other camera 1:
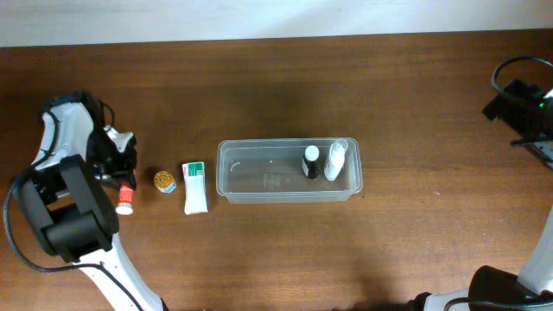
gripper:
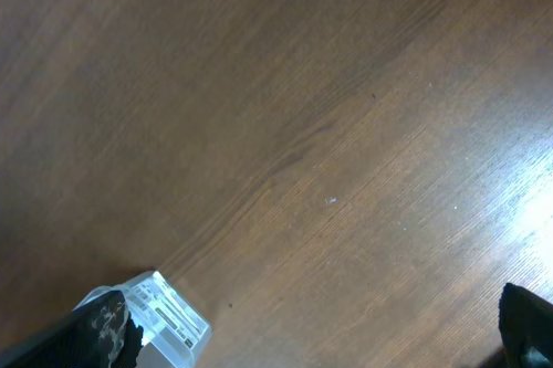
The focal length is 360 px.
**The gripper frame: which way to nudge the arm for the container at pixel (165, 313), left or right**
left

